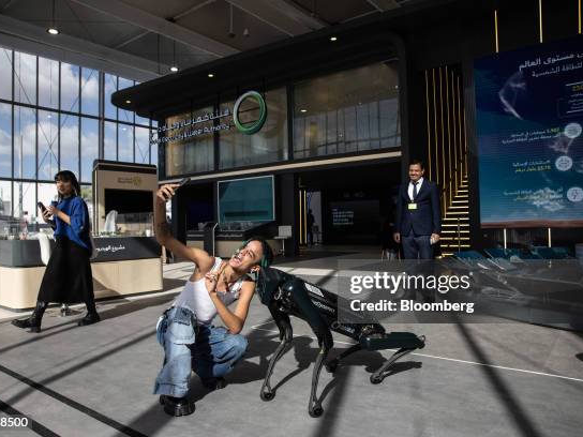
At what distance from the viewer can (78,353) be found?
3027mm

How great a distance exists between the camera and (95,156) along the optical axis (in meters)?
20.5

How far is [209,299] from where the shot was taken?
2.11 metres

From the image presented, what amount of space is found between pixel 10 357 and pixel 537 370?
3.57 metres

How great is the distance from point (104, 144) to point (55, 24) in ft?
31.8

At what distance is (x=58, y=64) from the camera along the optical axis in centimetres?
1949

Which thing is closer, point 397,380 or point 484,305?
point 397,380

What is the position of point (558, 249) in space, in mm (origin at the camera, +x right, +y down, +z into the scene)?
(2950, 337, 4704)

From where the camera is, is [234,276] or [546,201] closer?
[234,276]

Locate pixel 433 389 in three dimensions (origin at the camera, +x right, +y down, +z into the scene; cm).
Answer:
(78, 94, 232)

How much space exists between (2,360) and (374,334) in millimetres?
2573

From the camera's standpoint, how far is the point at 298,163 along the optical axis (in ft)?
35.9

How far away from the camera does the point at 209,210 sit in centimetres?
1768

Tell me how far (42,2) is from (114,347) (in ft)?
36.6

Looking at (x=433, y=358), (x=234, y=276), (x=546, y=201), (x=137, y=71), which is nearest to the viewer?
(x=234, y=276)

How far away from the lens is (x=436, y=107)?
8834 millimetres

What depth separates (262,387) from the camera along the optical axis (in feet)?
7.44

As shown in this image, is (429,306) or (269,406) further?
(429,306)

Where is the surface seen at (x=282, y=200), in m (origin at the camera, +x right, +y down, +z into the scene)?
(-0.27, -0.51, 12.10)

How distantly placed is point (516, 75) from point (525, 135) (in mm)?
948

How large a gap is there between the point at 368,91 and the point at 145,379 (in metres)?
8.85

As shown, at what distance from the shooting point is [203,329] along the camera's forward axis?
225 cm

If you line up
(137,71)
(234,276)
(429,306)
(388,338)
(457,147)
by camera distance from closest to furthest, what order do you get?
(234,276)
(388,338)
(429,306)
(457,147)
(137,71)
